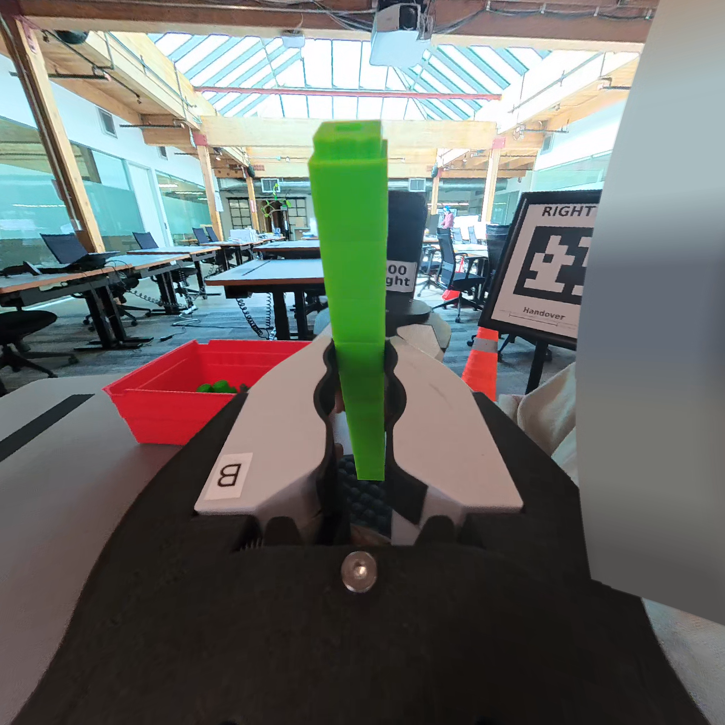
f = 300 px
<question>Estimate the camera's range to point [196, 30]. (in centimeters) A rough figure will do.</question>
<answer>309 centimeters.</answer>
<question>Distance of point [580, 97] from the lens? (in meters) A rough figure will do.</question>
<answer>4.94 meters.</answer>
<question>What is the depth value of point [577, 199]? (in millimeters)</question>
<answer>616 millimeters.</answer>
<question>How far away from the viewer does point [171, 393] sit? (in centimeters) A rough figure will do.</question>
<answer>41 centimeters.</answer>
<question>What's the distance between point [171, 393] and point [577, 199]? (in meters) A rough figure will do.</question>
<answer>0.81 meters.</answer>
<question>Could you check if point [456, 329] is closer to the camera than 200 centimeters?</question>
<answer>Nope.</answer>
